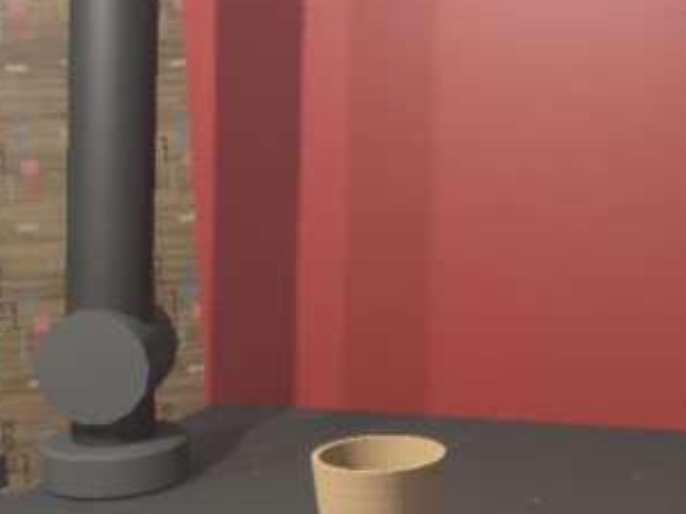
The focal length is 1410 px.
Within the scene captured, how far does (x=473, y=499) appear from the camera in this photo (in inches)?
39.12

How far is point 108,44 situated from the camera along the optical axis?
101.2 cm

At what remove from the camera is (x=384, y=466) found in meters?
0.743

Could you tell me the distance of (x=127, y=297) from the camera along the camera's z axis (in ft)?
3.420

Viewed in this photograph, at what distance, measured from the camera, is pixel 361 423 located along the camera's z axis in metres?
1.222

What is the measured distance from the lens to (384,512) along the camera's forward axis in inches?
26.93

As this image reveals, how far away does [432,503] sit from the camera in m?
0.697
